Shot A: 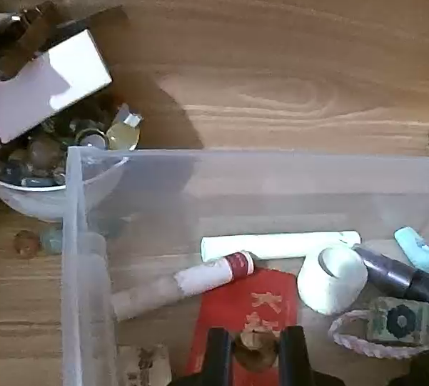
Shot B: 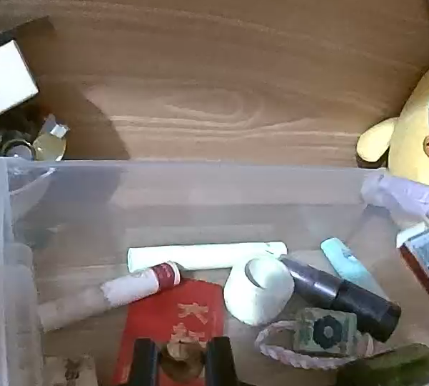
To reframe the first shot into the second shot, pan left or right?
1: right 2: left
1
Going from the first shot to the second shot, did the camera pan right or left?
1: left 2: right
2
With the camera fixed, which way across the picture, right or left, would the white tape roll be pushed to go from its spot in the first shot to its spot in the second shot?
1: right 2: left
2
